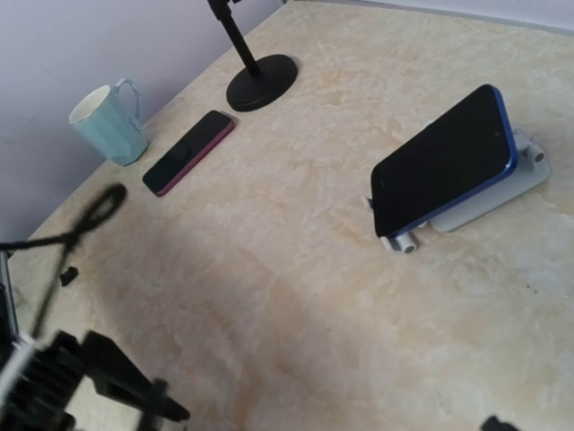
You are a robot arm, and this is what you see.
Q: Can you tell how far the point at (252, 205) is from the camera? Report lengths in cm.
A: Approximately 49.9 centimeters.
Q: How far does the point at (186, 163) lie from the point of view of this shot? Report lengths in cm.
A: Approximately 60.2 centimeters.
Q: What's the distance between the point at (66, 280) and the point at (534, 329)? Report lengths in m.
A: Approximately 0.548 meters.
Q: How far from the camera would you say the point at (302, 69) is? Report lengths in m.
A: Approximately 0.633 meters.
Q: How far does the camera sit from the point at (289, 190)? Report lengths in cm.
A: Approximately 48.5 centimeters.
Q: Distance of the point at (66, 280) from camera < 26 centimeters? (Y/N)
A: N.
